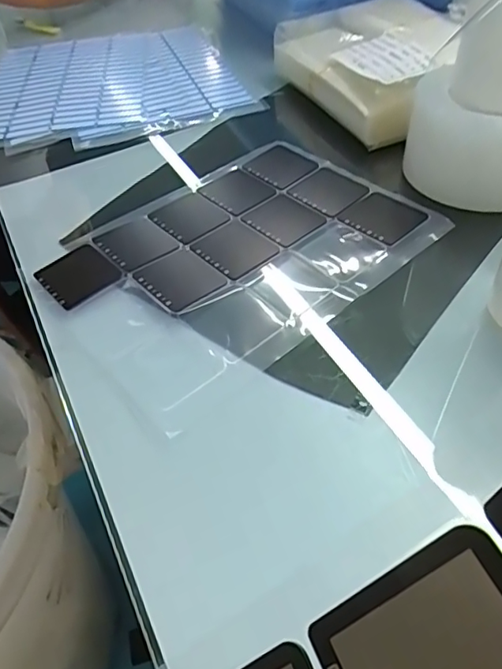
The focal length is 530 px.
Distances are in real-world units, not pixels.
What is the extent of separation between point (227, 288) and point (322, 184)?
15.0cm

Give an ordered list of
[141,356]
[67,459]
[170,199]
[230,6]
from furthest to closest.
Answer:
[230,6]
[67,459]
[170,199]
[141,356]

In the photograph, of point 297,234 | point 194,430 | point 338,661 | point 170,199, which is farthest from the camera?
point 170,199

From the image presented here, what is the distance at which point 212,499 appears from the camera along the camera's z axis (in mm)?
319

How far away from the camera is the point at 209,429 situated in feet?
1.032

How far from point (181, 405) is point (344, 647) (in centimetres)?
20.6

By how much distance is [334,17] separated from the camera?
57.9cm

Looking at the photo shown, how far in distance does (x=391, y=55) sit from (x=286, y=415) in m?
0.375

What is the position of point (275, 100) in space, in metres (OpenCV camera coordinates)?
(0.028, -0.267, 0.603)

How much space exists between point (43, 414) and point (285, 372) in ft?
1.116

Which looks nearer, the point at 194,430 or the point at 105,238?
the point at 194,430

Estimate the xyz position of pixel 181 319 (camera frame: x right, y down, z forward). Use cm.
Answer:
(-4.8, -1.1, 36.1)

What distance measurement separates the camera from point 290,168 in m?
0.482

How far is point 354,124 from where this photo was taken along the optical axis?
482mm

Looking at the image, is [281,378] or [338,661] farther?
[281,378]

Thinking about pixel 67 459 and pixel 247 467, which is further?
pixel 67 459

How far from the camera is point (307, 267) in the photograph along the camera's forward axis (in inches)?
15.34

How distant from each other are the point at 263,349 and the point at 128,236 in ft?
0.532

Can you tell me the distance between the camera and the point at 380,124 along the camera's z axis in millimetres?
472

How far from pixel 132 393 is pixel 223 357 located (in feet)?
0.200

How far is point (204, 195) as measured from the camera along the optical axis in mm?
460

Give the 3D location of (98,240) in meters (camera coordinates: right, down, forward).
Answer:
(-0.121, -0.075, 0.419)

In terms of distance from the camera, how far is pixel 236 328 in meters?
0.352
